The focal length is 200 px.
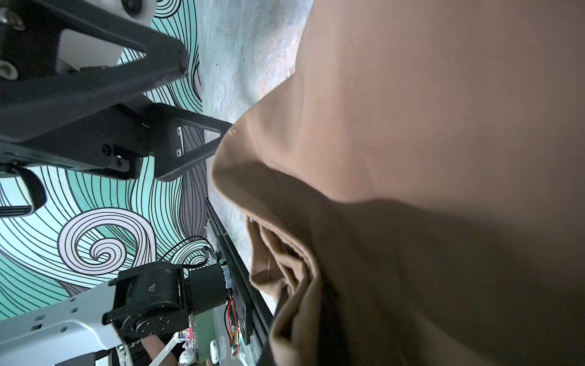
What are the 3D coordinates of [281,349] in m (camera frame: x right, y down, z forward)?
(-0.004, 0.048, 0.063)

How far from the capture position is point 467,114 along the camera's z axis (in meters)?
0.056

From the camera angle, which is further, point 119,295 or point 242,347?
point 242,347

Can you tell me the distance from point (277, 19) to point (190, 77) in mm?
422

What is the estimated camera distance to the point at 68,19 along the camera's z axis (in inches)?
3.42

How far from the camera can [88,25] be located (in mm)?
89

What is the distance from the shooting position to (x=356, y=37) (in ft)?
0.245

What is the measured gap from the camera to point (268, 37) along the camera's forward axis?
159 millimetres

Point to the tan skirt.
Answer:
(411, 127)

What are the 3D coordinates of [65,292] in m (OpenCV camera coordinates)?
(-0.545, 0.245, 0.484)

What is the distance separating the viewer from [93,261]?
1.598ft

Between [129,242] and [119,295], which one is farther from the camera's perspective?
[129,242]

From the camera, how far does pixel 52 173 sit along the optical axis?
41.1cm

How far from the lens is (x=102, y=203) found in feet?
1.524

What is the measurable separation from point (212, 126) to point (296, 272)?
0.144m

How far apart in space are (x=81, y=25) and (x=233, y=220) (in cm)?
28.7

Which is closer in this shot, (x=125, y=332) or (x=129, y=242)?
(x=125, y=332)
